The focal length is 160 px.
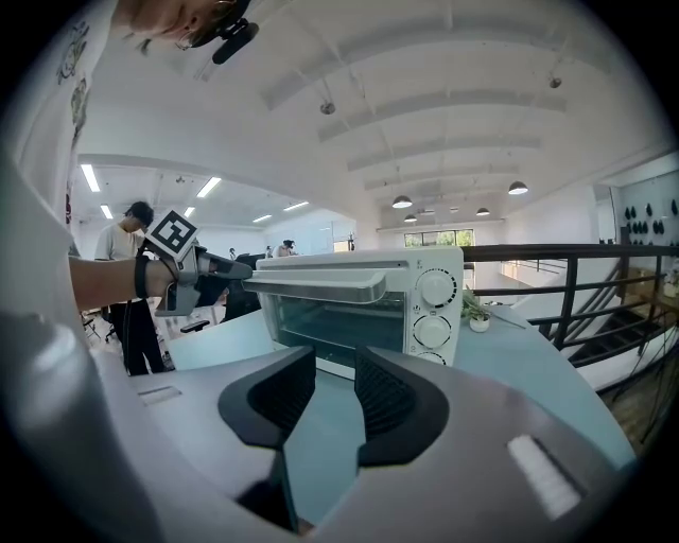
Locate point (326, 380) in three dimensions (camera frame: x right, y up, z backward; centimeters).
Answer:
(-2.7, -24.5, -30.6)

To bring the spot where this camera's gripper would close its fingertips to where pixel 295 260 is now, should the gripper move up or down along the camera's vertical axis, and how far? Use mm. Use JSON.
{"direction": "up", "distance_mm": 68}

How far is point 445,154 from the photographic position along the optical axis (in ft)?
9.89

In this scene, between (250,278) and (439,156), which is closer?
(250,278)

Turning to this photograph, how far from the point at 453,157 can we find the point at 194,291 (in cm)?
510.7

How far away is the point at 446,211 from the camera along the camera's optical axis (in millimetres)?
4840

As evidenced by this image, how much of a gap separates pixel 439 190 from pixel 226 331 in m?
6.05

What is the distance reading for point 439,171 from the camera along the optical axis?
365.3 centimetres

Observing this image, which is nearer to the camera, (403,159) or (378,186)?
(403,159)

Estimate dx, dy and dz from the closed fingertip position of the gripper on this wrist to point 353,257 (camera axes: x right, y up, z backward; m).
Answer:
(0.031, 0.070, -0.142)

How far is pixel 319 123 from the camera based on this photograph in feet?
7.98

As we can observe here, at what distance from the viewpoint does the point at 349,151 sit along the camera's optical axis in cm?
331.2

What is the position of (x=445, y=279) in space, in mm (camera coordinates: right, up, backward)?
(136, -15, -182)

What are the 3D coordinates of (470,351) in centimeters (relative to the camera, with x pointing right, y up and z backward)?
(33.9, -21.6, -31.4)

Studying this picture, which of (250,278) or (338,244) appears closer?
(250,278)

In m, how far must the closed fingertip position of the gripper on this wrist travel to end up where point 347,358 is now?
0.26

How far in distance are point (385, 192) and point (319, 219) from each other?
2410 mm

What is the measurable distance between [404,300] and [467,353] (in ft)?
0.98

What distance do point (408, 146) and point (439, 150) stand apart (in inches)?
28.90

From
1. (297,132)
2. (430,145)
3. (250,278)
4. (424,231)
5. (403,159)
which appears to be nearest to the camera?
(250,278)

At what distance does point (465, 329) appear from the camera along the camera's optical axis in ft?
1.38

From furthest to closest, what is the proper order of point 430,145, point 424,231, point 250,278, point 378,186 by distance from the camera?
1. point 424,231
2. point 378,186
3. point 430,145
4. point 250,278

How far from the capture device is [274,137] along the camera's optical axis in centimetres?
225.2

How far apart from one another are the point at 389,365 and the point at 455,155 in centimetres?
497.3

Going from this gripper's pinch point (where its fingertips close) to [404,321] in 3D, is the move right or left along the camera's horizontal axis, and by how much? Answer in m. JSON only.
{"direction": "right", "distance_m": 0.106}

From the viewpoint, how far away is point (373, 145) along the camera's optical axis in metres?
3.12

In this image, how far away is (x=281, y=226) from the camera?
565.5cm
